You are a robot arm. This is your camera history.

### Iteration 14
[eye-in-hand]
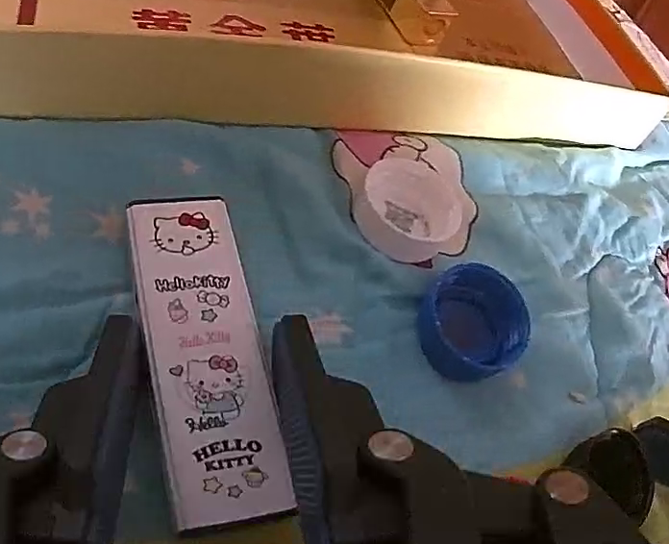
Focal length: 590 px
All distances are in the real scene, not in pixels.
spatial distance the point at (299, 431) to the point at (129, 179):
8.6 centimeters
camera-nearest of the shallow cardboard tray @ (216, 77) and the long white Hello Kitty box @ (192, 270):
The long white Hello Kitty box
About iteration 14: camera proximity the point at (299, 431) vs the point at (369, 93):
The point at (299, 431)

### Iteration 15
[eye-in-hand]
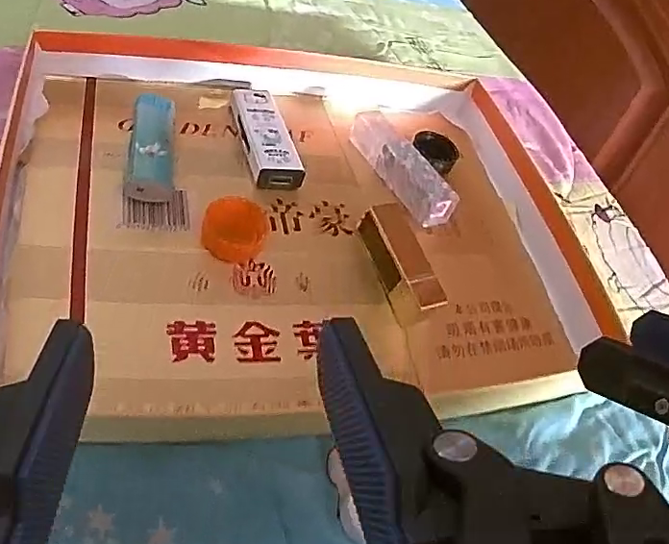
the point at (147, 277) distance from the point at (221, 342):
4.3 centimeters
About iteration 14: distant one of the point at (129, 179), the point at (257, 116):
The point at (257, 116)
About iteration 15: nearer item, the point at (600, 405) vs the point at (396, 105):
The point at (600, 405)
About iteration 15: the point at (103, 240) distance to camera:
24.7 centimeters
